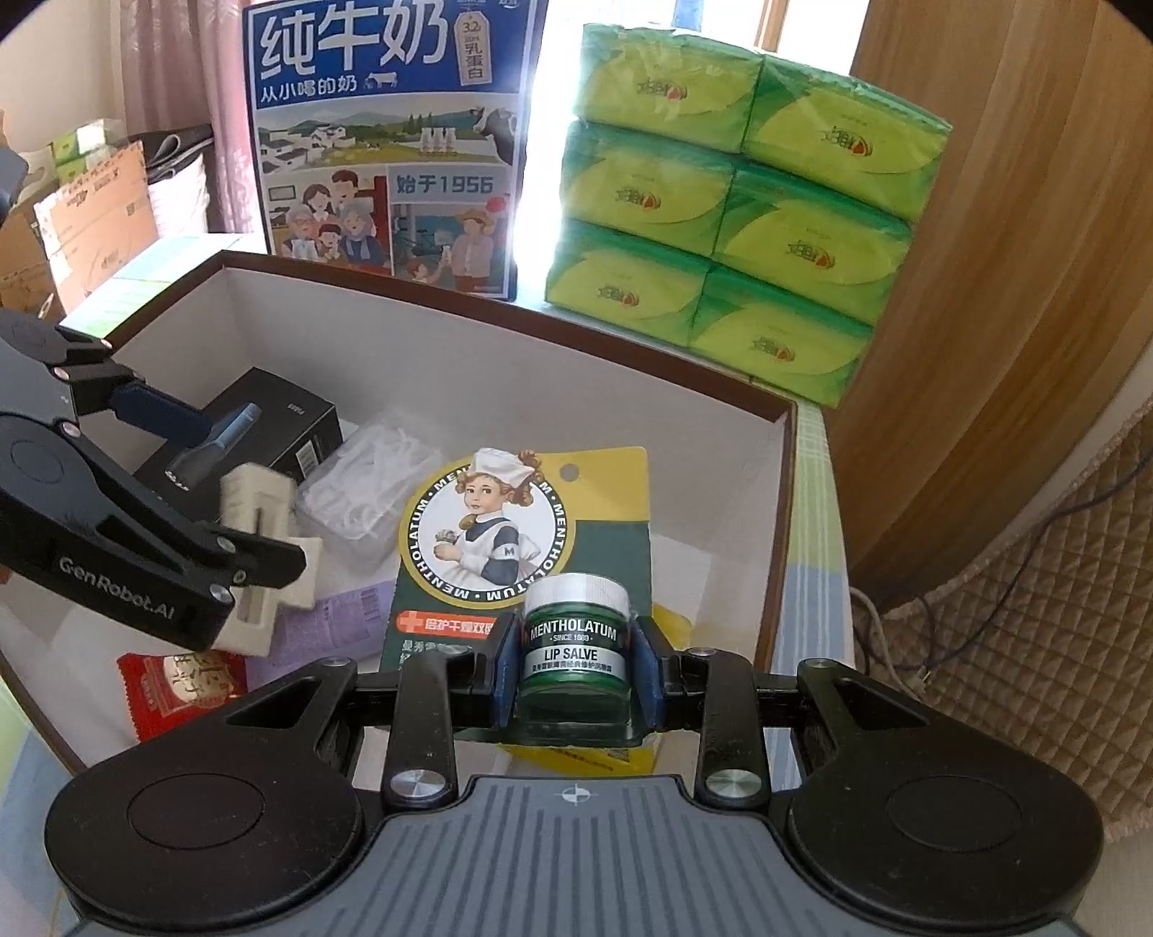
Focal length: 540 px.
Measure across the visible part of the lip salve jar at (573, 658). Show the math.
Actual span ≈ 3.9 cm
Opposite edges: (573, 721), (575, 573)
Span in the image = √((575 − 573)² + (721 − 573)²) = 148 px
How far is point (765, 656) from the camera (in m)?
0.150
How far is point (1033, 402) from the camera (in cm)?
48.0
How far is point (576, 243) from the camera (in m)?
0.404
